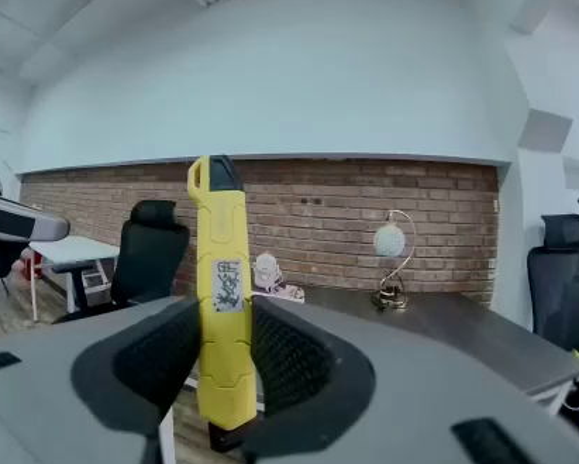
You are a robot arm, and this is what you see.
Looking through the camera, the surface at (240, 237) is about 0.11 m away.
From the lens, the surface at (144, 274) is about 1.04 m away.
Of the yellow utility knife at (217, 253) and the surface at (151, 202), the one sitting further away is the surface at (151, 202).
Measured from the camera, the surface at (358, 114) is 0.96 m away.
The camera is separated from the surface at (264, 188) by 1.17 m.
